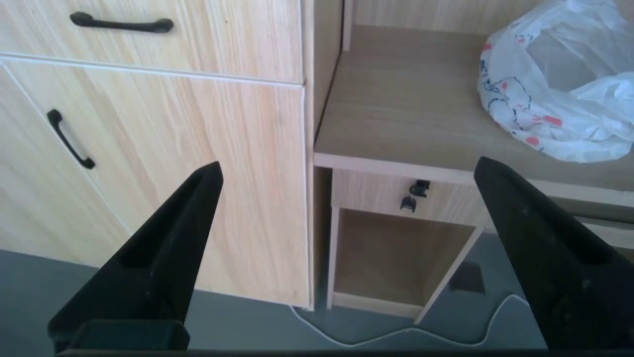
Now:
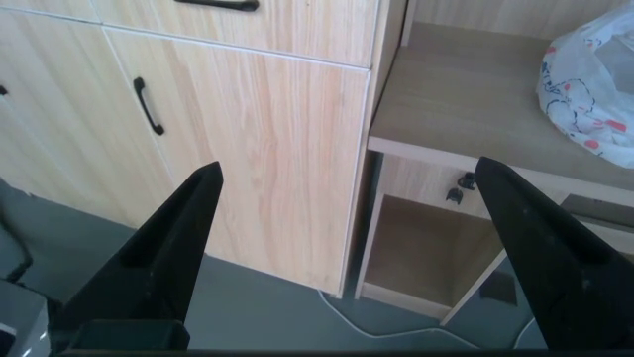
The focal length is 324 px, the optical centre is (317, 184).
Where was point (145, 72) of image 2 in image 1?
[59, 104]
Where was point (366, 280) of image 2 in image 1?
[335, 290]
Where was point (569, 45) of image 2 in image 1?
[502, 42]
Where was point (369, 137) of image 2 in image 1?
[314, 153]
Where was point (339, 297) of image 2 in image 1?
[311, 309]
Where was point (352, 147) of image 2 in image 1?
[298, 164]
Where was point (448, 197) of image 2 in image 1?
[402, 206]
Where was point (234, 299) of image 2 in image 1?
[201, 327]
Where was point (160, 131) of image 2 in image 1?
[90, 164]
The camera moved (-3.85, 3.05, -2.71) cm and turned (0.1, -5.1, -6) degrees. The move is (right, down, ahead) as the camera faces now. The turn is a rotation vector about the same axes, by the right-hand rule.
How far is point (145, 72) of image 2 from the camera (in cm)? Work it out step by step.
Same point in image 1: (59, 104)
Lens distortion: small
Without the rotation = (59, 104) rotated by (-0.1, 5.1, 6) degrees = (112, 86)
Shift in x = 112 - 145 = -33 px
Pixels from centre = 112 - 317 = -205 px
Depth = (focal length * move right - pixels from centre * move ahead) / shift = (324 * (-3.85) - (-205) * (-2.71)) / (-33) = (-1247.4 - 555.55) / (-33) = -1802.95 / (-33) = 54.6 cm
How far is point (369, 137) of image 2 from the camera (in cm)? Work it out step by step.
Same point in image 1: (314, 153)
Lens distortion: small
Without the rotation = (314, 153) rotated by (-0.1, 5.1, 6) degrees = (346, 155)
Shift in x = 346 - 369 = -23 px
Pixels from centre = 346 - 317 = 29 px
Depth = (focal length * move right - pixels from centre * move ahead) / shift = (324 * (-3.85) - 29 * (-2.71)) / (-23) = (-1247.4 - (-78.59)) / (-23) = -1168.81 / (-23) = 50.8 cm
